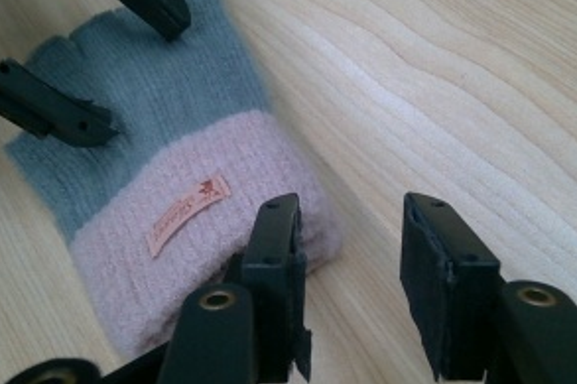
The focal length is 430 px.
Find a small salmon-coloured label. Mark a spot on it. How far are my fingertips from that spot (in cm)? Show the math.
Where the fingertips would meet: pixel (350, 223), depth ≈ 11.2 cm
Small salmon-coloured label: pixel (211, 192), depth ≈ 14.1 cm
Ahead = object depth - fingertip depth = 14.1 - 11.2 = 2.9 cm
Right of the fingertips ≈ -4.3 cm
Down from the fingertips ≈ -0.9 cm
Total distance = sqrt(ahead^2 + right^2 + down^2) = sqrt(2.9^2 + (-4.3)^2 + (-0.9)^2) = 5.3 cm
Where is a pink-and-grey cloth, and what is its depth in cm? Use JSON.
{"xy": [168, 190], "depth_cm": 14.6}
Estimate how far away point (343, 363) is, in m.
0.15
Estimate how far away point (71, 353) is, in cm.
16.2
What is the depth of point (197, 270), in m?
0.12
